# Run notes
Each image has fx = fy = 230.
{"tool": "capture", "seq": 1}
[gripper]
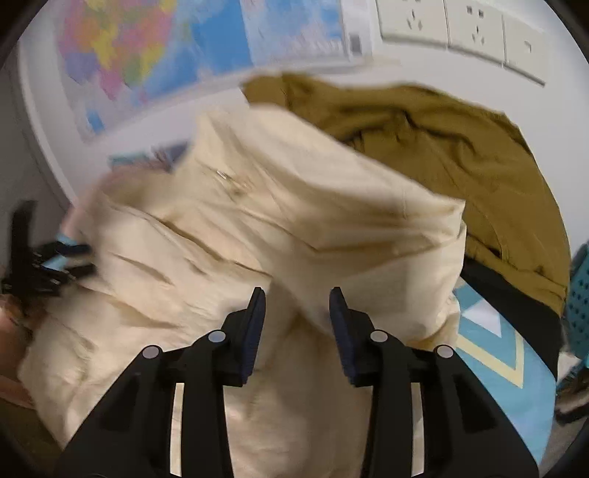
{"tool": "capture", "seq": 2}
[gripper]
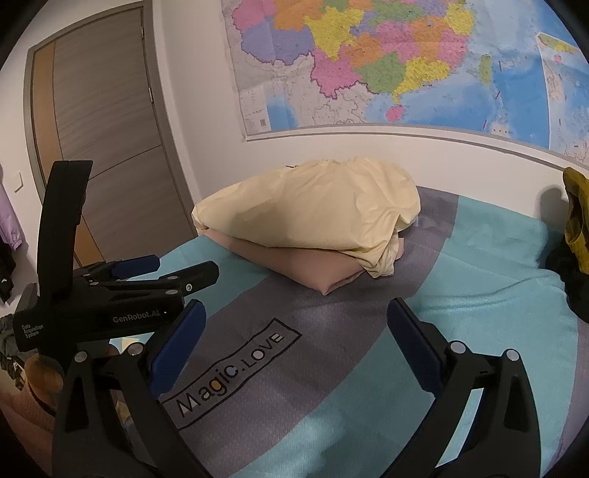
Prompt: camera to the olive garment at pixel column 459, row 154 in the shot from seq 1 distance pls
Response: 0.161 m

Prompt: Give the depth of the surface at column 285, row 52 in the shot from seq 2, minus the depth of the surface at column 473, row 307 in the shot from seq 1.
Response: 0.326 m

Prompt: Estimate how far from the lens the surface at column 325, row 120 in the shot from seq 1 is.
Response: 0.196 m

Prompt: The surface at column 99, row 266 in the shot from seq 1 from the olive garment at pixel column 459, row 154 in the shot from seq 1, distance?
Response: 0.415 m

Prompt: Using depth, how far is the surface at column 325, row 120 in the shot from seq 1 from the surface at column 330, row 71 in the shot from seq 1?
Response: 0.120 m

